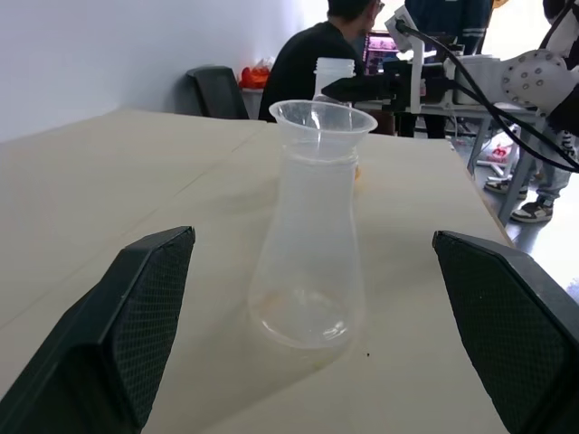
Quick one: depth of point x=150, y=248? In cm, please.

Somewhere near 7.5 cm.

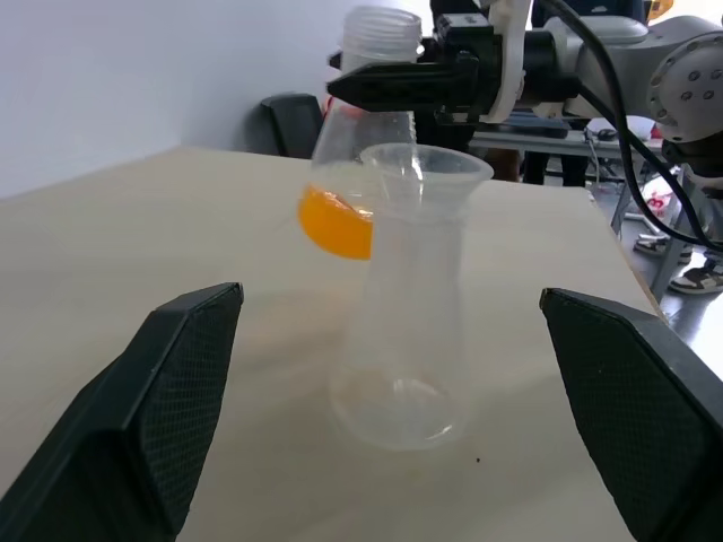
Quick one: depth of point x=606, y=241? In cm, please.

Somewhere near 56.7 cm.

